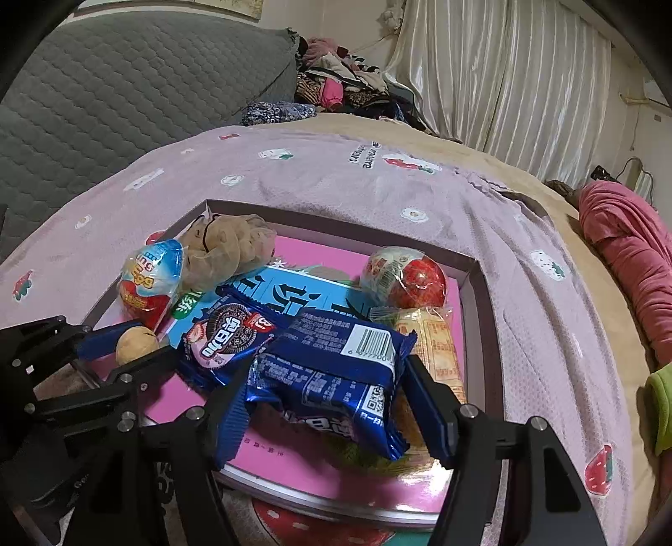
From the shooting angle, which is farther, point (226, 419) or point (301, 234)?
point (301, 234)

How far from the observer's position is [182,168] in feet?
1.275

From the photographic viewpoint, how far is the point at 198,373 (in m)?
0.135

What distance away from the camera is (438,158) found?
2.154 feet

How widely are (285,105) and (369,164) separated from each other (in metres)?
0.854

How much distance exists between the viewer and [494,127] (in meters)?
1.602

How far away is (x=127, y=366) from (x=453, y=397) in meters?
0.156

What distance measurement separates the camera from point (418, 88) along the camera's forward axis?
5.220ft

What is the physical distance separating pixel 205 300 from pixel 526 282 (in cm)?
34.5

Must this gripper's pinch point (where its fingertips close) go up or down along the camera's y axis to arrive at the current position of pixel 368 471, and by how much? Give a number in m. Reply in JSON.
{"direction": "down", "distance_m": 0.064}

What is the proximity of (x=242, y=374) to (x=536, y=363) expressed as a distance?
9.21 inches

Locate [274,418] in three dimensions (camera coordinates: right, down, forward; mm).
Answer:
(-36, 75, 139)

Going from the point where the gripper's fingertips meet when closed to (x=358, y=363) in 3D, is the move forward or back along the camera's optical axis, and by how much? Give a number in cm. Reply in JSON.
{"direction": "back", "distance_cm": 2.8}

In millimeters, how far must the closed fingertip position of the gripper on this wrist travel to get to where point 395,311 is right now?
54

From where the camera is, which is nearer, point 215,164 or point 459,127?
point 215,164

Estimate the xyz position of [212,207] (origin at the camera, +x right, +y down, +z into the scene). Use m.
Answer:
(-0.140, -0.100, 0.263)

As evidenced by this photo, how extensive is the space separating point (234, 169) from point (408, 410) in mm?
428

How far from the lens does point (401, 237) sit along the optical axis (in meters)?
0.236

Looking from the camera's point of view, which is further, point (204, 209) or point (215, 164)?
point (215, 164)

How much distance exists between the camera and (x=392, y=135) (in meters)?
0.834

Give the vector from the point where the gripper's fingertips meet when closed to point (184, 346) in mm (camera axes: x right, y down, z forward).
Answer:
(-98, -2, 16)

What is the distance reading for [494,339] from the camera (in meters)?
0.162

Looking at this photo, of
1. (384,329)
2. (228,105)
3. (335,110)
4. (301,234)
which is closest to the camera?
(384,329)

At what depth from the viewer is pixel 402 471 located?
4.44 inches

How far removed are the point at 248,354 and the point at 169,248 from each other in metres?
0.105

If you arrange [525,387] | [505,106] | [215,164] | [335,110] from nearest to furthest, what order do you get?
[525,387]
[215,164]
[335,110]
[505,106]

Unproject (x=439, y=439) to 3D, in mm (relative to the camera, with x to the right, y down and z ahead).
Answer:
(32, 44, 65)
